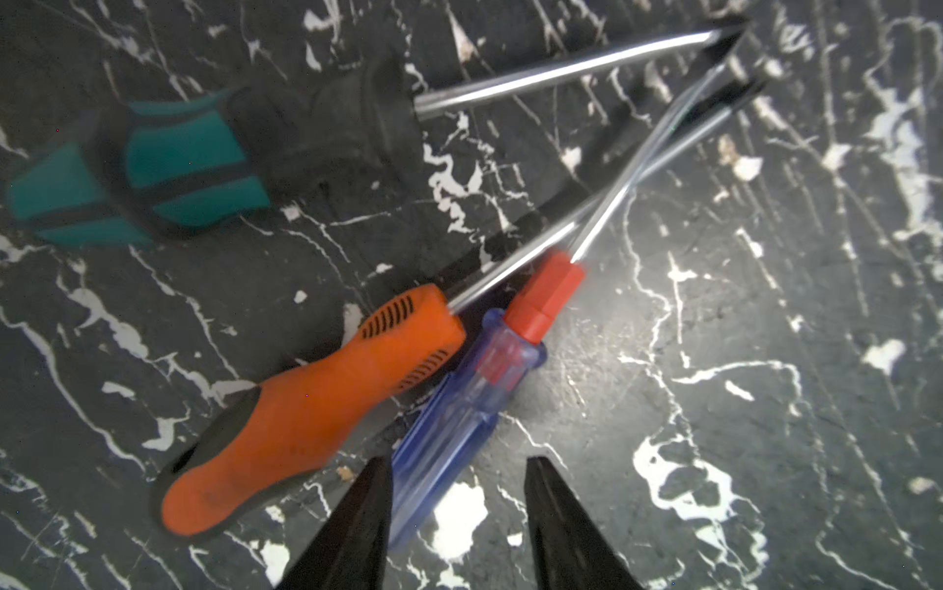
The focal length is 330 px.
1. With respect to the gripper, is the green screwdriver at 153,174 located on the left or on the right? Format: JSON
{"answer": "left"}
2. Which of the orange screwdriver at 305,413 and the blue screwdriver at 460,404 is closer to the fingertips? Format: JSON
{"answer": "blue screwdriver"}
